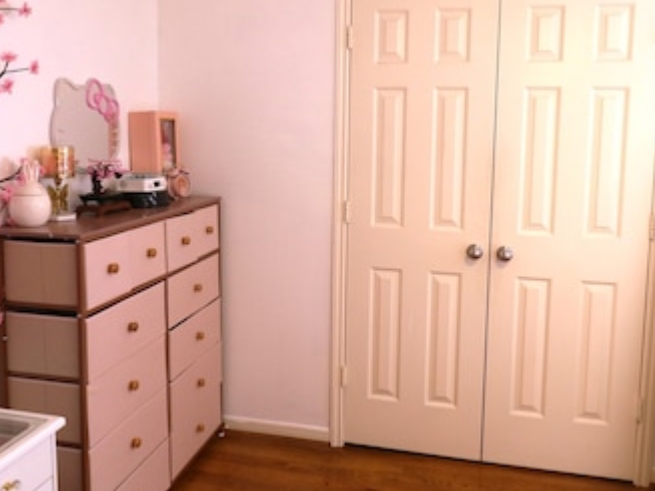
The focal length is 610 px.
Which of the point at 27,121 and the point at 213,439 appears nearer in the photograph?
the point at 27,121

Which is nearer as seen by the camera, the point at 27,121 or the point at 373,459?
the point at 27,121

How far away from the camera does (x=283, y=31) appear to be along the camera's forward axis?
2598 mm

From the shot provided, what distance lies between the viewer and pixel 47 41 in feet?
6.69

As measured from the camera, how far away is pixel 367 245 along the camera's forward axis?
2.69m

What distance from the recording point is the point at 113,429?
1985 mm

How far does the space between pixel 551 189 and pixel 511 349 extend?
699 mm

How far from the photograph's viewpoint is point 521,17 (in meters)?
2.35

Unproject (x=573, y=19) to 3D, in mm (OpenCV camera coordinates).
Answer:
(968, -893, 2307)

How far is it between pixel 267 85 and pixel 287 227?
2.12 feet

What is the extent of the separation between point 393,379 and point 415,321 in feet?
0.95

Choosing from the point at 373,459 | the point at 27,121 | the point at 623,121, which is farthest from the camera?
the point at 373,459

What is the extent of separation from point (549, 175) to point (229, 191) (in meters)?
1.41

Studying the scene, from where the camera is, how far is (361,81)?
255cm

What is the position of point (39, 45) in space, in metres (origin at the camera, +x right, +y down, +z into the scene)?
(-0.98, -0.68, 2.01)

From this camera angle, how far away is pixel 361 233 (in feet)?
8.81

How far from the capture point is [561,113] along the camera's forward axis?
94.2 inches

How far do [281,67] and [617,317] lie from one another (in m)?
1.76

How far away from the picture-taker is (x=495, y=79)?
242cm

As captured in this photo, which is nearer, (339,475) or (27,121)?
(27,121)

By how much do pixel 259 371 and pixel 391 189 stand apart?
3.51 ft

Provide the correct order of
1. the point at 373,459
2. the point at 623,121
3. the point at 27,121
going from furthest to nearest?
the point at 373,459 > the point at 623,121 > the point at 27,121

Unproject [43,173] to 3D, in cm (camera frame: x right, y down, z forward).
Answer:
(-96, -25, 203)
